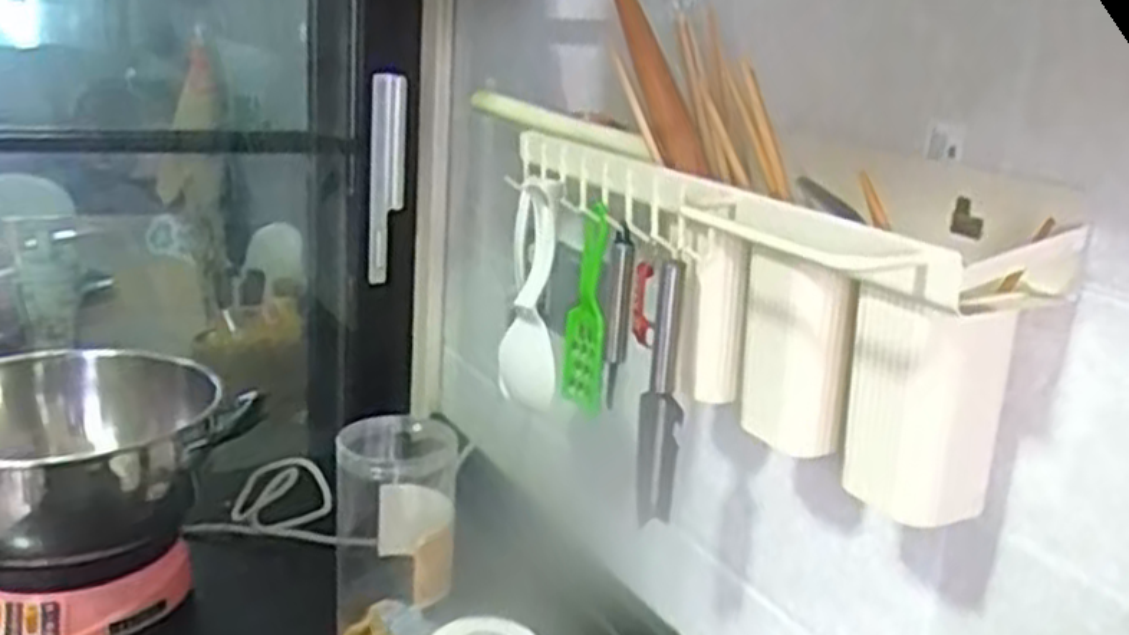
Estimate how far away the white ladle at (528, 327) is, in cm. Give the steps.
Edge pixels: (529, 182), (528, 407)
True size ≈ 18.4 cm
Apparent size = √((529 - 528)² + (407 - 182)²) = 225 px
Focal length ≈ 1080 px
Distance = focal length × true size / apparent size = 1080 × 18.4 / 225 = 88.3 cm
